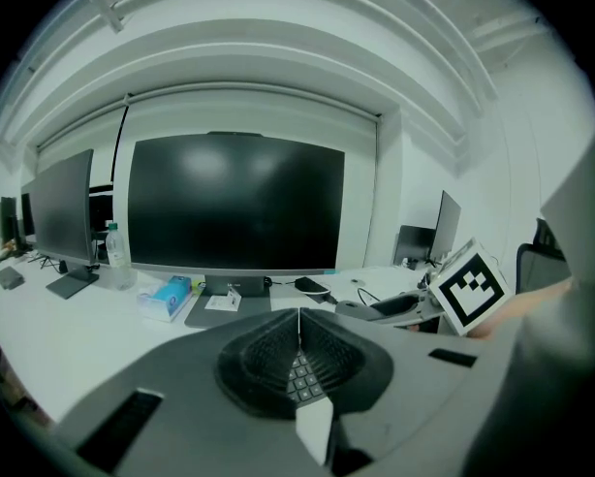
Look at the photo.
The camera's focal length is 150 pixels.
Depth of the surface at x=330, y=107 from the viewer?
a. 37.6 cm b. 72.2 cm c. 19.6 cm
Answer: b
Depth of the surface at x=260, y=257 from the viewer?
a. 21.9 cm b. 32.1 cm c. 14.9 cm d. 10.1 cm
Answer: b
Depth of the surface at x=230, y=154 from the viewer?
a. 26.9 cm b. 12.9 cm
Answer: a
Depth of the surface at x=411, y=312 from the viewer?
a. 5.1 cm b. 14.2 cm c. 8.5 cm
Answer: b
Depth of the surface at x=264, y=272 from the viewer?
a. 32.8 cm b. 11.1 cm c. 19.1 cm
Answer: a
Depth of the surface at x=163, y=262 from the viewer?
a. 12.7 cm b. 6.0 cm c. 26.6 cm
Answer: c
